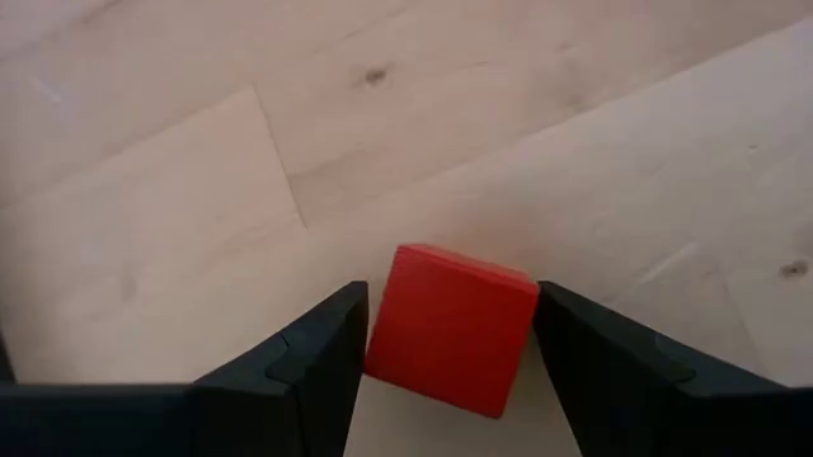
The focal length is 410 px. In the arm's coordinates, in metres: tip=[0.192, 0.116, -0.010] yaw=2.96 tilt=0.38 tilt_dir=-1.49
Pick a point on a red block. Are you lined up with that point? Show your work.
Red block: pixel (447, 328)
Spot straight below the gripper: (447, 304)
Gap right in the picture ~ 0.001 m
Gap up in the picture ~ -0.001 m
Picture right, in the arm's axes = (cos(yaw), sin(yaw)) = (cos(2.96), sin(2.96)) = (-0.984, 0.181)
Picture up, in the arm's axes = (-sin(yaw), cos(yaw)) = (-0.181, -0.984)
Move = gap right * picture right + gap up * picture up = 0.001 * (-0.984, 0.181) + (-0.001) * (-0.181, -0.984) = (-0.001, 0.001) m
Goal = tip + move = (0.192, 0.116) + (-0.001, 0.001) = (0.191, 0.117) m
Distance to move = sqrt((-0.001)**2 + 0.001**2) = 0.001 m
Lined up (within 0.02 m)? 0.001 < 0.02, so yes
